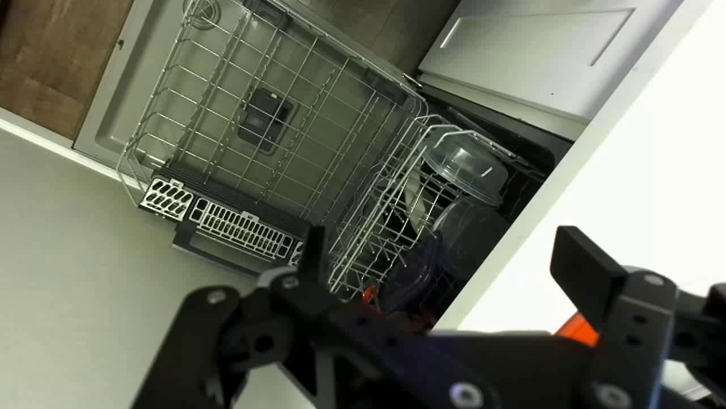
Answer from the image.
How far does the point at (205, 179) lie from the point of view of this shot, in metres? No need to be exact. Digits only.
1.05

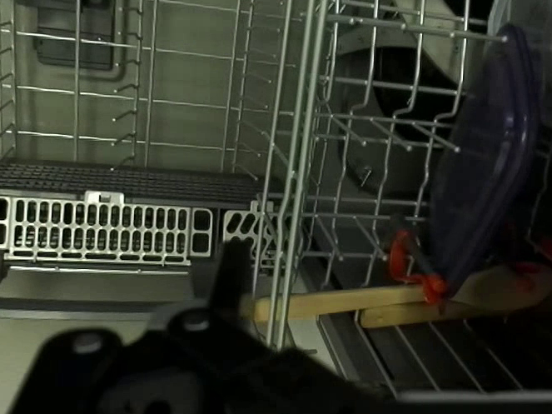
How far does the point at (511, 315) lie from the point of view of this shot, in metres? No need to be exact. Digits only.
0.60

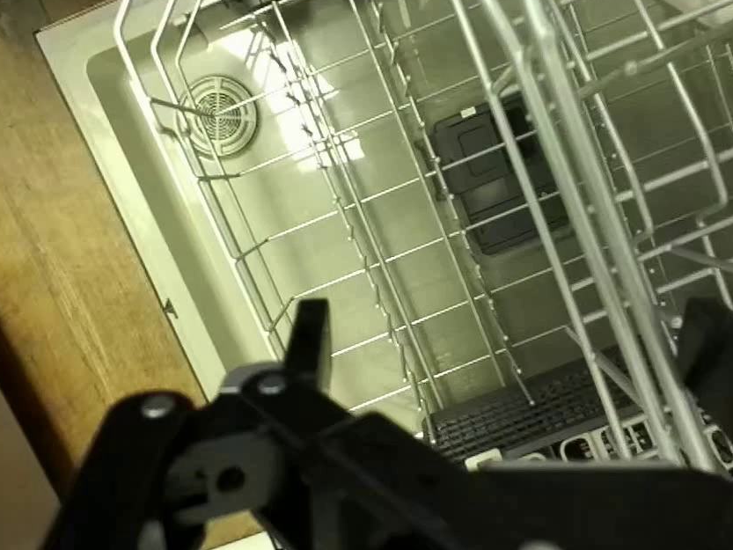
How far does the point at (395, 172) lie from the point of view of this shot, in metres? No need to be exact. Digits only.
0.65

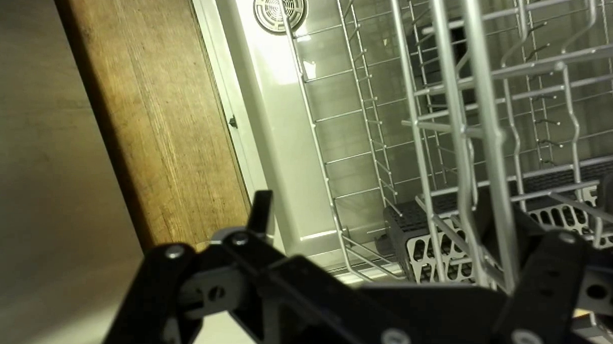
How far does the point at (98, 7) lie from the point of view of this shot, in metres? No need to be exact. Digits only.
0.77

